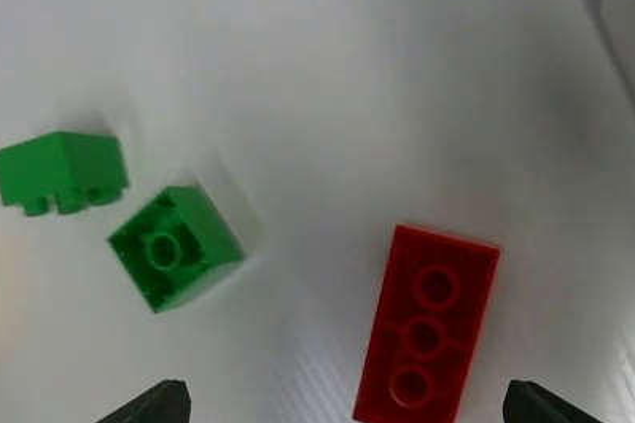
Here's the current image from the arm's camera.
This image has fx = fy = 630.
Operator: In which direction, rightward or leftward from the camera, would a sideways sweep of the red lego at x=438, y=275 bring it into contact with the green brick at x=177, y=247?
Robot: leftward
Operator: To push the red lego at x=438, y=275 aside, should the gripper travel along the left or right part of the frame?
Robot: right
